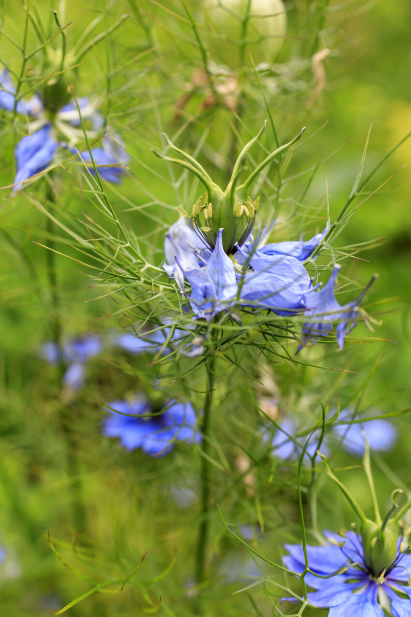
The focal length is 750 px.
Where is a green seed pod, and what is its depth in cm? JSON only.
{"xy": [379, 545], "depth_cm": 17.7}
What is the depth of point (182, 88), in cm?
25.4
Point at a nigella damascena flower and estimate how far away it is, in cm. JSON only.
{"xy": [246, 259], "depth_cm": 16.6}
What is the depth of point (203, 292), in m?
0.16
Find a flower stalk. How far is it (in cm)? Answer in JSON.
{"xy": [204, 476], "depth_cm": 20.6}
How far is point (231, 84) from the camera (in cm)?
25.0
